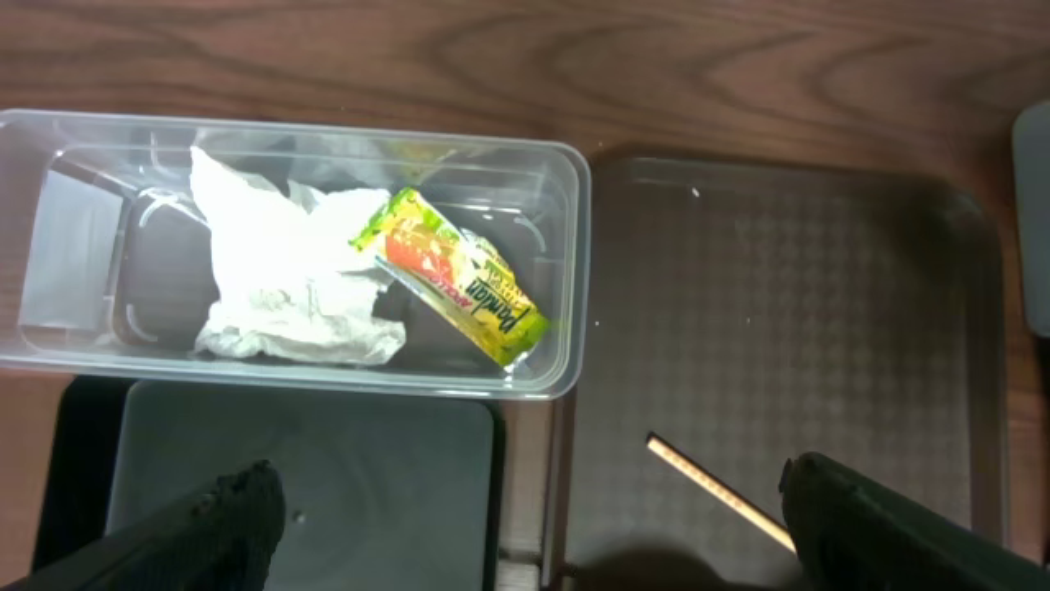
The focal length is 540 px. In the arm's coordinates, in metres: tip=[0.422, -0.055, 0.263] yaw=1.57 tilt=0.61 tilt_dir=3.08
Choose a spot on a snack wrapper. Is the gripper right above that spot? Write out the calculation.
Snack wrapper: pixel (450, 265)
Spot straight below the gripper: (511, 405)
Gap right in the image: about -0.042 m
Gap up in the image: about 0.092 m
Image right, in the arm's axes = (cos(yaw), sin(yaw)) = (cos(1.57), sin(1.57)) = (0.001, 1.000)
Image up, in the arm's axes = (-sin(yaw), cos(yaw)) = (-1.000, 0.001)
Move = gap right * image right + gap up * image up = -0.042 * (0.001, 1.000) + 0.092 * (-1.000, 0.001) = (-0.092, -0.042) m
Target = tip + move = (0.422, -0.055) + (-0.092, -0.042) = (0.330, -0.097) m
Length of the move = sqrt((-0.092)^2 + (-0.042)^2) = 0.101 m
Lined up (within 0.02 m)? 0.101 >= 0.02, so no
